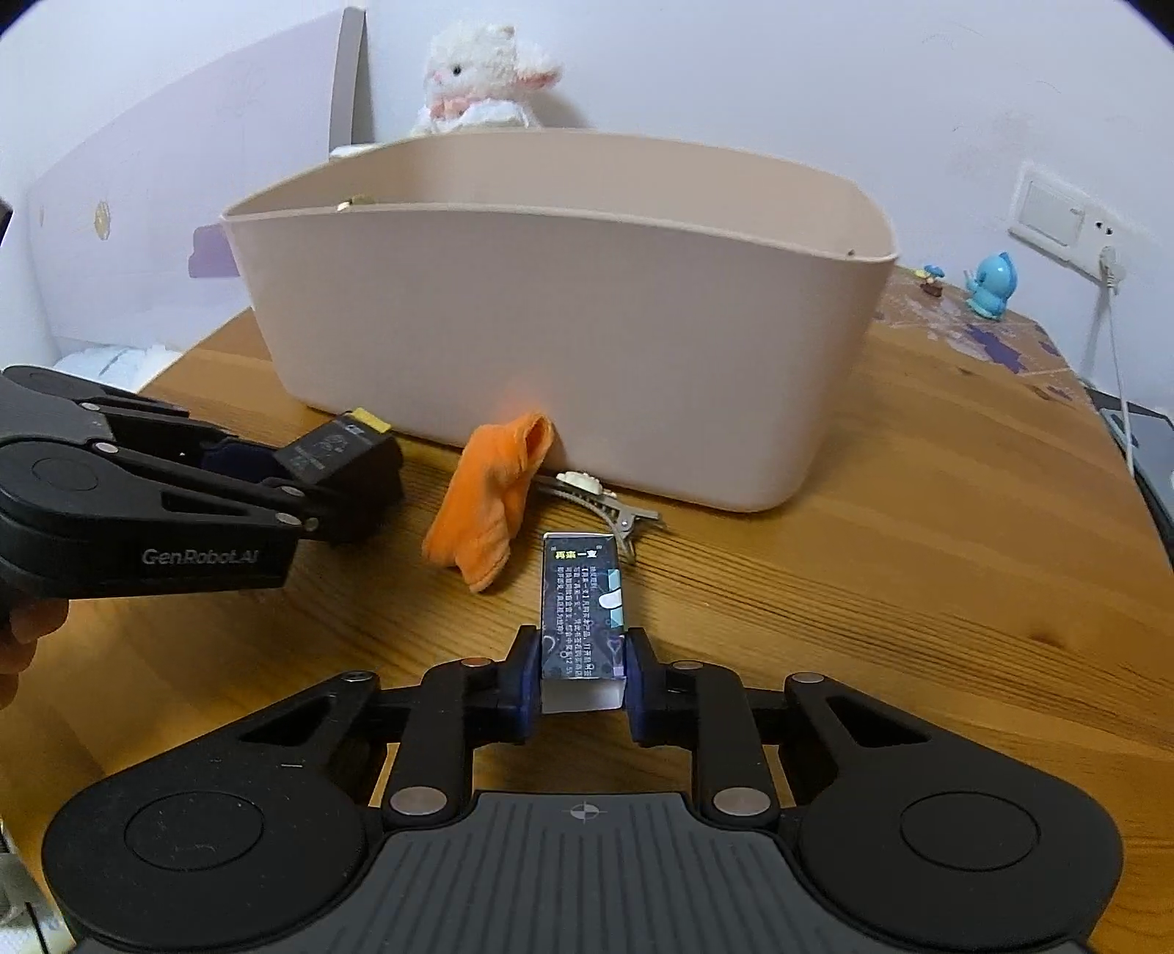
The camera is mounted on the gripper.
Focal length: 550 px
Locate the orange sock and estimate the distance from the camera (cm). Don't guess: give 'missing' if it isn't shown. Answer: (495, 495), 19.2 centimeters
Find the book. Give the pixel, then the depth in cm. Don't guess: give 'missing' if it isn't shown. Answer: missing
Where in the image can you see a dark printed box? Don't guess: give 'missing' if it isn't shown. Answer: (582, 608)
Where in the image do you see a metal hair clip, and how far from the camera (in cm)? Don't guess: give 'missing' if it isn't shown. Answer: (608, 503), 21.1 centimeters
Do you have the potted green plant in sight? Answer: No.
Find a wooden table and give the pixel. Don't guess: give 'missing' if it isn't shown. Answer: (917, 529)
